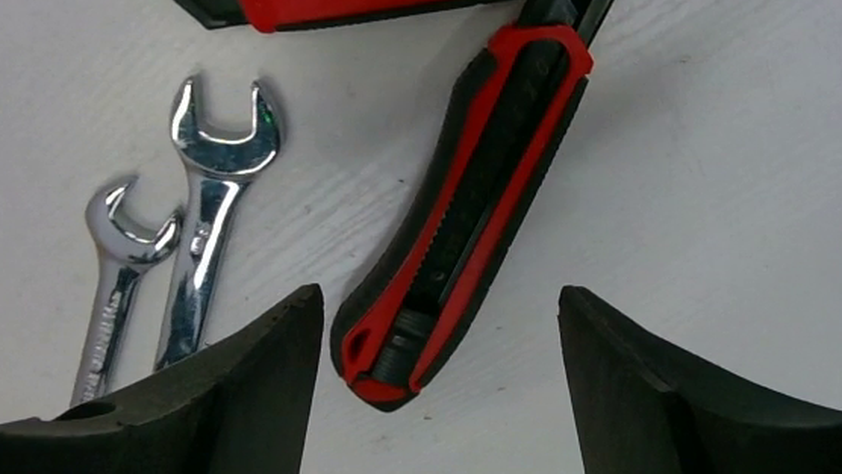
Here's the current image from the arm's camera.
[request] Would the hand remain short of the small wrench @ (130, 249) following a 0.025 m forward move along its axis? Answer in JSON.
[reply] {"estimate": true}
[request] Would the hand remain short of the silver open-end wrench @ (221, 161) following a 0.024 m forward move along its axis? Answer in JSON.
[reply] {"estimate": true}
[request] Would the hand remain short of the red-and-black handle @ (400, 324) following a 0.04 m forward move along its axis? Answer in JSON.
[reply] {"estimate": false}
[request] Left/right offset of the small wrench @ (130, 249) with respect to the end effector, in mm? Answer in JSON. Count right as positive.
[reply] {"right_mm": -102}
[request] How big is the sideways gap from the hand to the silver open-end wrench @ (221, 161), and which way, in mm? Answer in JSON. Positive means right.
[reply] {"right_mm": -67}
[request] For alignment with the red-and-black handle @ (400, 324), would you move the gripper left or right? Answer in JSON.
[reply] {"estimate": "left"}
